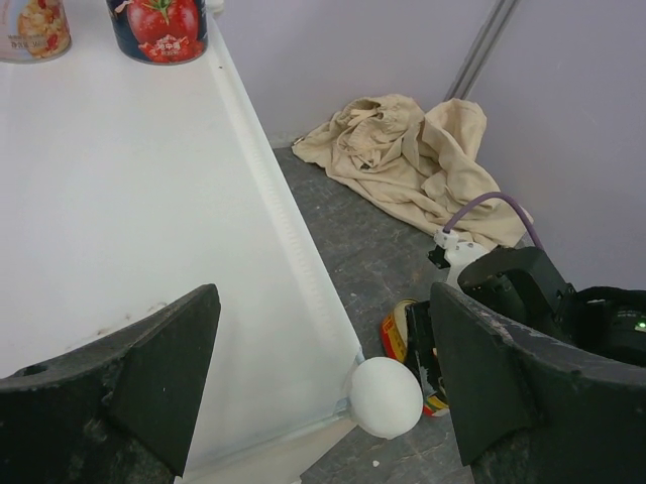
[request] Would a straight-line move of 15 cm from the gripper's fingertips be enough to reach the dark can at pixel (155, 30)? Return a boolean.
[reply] False
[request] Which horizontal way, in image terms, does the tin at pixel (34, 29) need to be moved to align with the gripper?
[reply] right
